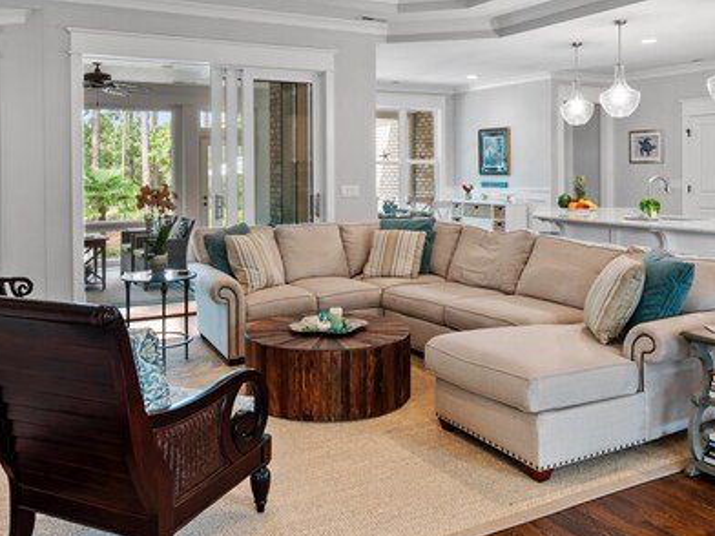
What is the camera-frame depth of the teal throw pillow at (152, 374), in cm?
238.7
